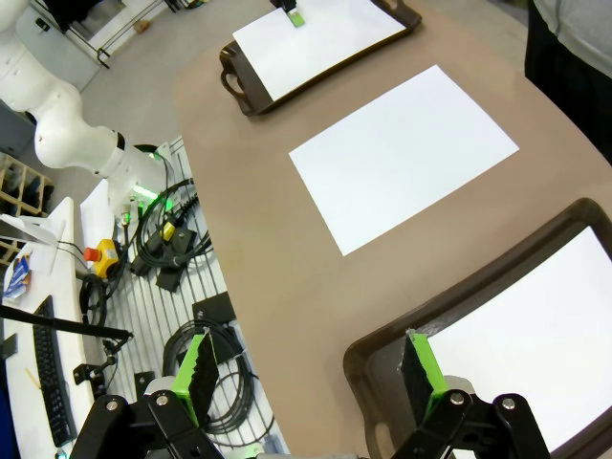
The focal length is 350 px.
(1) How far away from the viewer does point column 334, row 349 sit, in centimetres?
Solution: 42.9 centimetres
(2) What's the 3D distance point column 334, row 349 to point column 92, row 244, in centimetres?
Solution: 88.3 centimetres
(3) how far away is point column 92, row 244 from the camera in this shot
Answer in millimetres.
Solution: 935 millimetres
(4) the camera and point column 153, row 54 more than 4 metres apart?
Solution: no
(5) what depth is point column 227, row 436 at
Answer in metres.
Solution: 0.583 metres
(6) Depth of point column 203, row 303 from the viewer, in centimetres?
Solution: 69.2 centimetres
